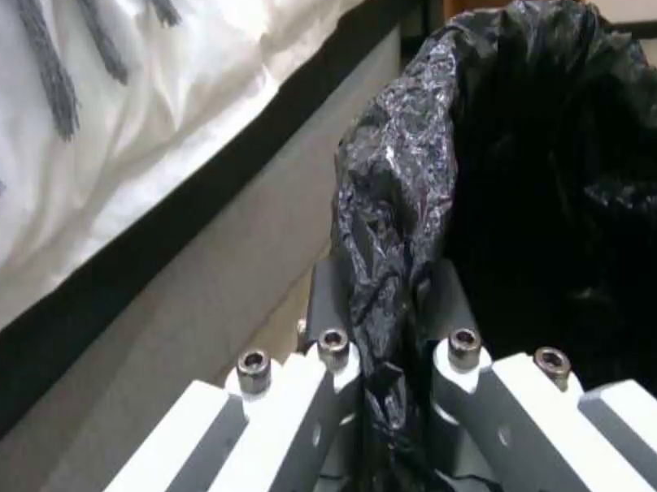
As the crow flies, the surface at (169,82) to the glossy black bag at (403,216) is 297mm.
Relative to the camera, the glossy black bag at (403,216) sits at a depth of 105mm.
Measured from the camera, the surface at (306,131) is 672mm away.
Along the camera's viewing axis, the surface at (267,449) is 72mm out.
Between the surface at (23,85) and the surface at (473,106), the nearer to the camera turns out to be the surface at (473,106).
